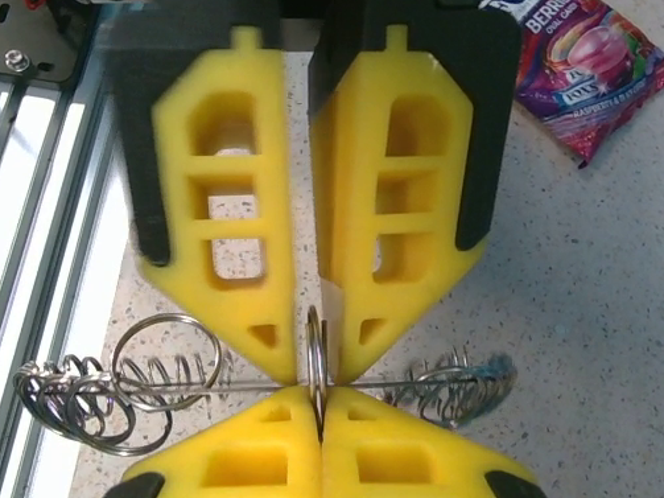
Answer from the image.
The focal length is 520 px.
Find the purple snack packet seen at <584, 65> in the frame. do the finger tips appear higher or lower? lower
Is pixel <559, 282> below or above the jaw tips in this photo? above
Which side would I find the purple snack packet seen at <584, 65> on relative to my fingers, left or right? right
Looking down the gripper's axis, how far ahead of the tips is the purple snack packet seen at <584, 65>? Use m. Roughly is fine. 0.31
